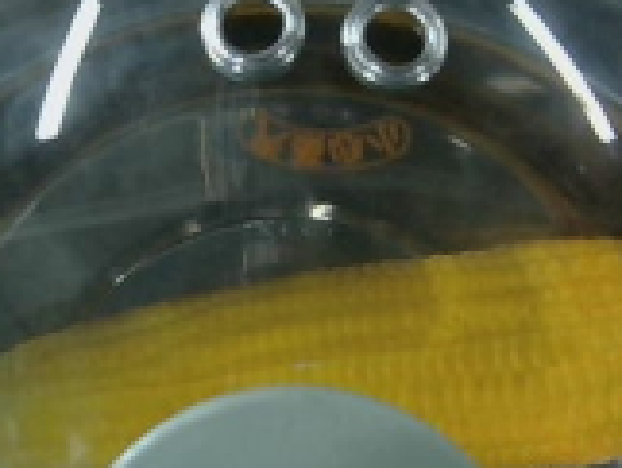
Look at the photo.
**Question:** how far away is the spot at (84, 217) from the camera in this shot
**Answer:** 25.8 centimetres

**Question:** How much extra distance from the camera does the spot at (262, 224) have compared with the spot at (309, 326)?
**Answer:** 3.7 centimetres

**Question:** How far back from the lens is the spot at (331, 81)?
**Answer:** 24.1 centimetres

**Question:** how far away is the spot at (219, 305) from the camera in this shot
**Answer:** 24.8 centimetres

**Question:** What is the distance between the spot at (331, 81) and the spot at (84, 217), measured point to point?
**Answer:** 6.7 centimetres

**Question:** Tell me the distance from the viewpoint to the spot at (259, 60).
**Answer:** 23.3 centimetres

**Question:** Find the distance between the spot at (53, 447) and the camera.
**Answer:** 24.1 centimetres

